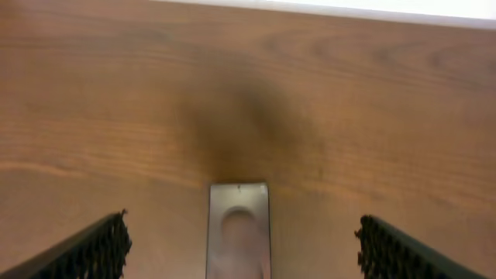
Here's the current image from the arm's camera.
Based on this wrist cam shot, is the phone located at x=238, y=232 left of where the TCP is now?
Yes
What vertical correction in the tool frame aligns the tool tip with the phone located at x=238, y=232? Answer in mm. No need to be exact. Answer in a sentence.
The phone located at x=238, y=232 is 169 millimeters down.
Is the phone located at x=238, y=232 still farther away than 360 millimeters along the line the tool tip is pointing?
No
